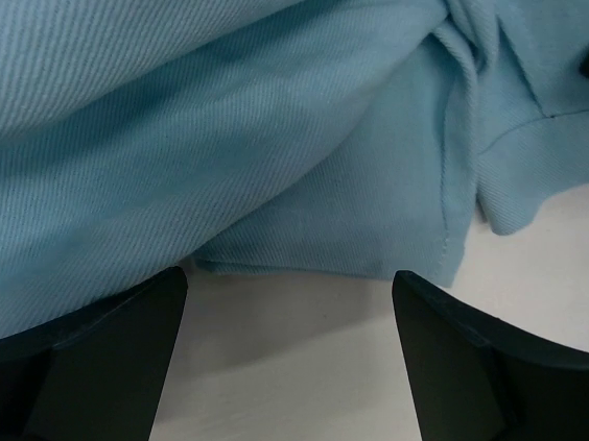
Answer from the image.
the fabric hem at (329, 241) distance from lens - 15.9 centimeters
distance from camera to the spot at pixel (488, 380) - 7.4 centimeters
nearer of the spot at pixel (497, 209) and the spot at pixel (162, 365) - the spot at pixel (162, 365)
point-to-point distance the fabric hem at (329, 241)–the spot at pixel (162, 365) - 7.4 centimeters
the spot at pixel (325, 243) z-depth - 15.9 centimeters
